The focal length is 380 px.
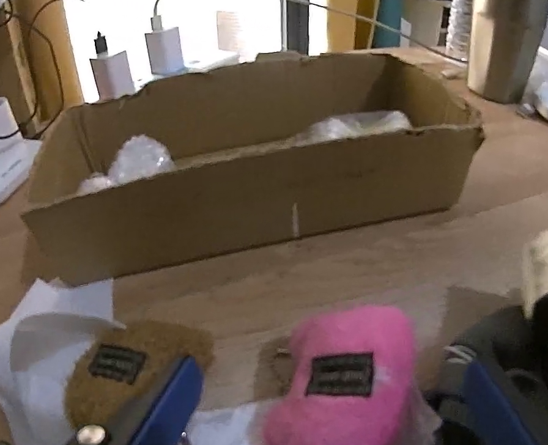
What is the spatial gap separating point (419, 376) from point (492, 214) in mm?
137

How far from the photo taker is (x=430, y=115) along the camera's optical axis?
0.807 feet

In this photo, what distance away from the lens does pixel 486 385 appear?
0.086 metres

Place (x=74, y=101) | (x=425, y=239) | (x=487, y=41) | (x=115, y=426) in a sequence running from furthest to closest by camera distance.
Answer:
(x=74, y=101) → (x=487, y=41) → (x=425, y=239) → (x=115, y=426)

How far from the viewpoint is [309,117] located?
0.294 metres

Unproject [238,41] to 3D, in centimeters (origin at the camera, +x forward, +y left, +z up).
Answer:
(185.3, 21.6, 97.6)

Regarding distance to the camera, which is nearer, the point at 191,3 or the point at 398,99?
the point at 398,99

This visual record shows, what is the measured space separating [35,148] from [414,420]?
412 mm

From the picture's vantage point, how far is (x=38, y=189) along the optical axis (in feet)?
0.616

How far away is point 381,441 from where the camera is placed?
0.325 ft

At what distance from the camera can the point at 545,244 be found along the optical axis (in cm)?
13.8

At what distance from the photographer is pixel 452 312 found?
0.174 m

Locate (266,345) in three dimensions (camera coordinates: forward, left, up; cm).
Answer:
(17.2, 0.4, -5.8)

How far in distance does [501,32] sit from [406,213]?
259 mm

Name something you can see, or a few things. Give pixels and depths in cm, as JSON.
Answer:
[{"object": "brown plush", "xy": [120, 373], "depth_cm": 13.1}, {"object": "pink plush", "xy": [346, 398], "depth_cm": 10.7}, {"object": "cardboard box", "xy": [260, 196], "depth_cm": 18.8}]

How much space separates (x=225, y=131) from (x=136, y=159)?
0.085m

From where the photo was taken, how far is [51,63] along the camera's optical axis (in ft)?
1.434

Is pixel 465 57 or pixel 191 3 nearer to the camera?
pixel 465 57
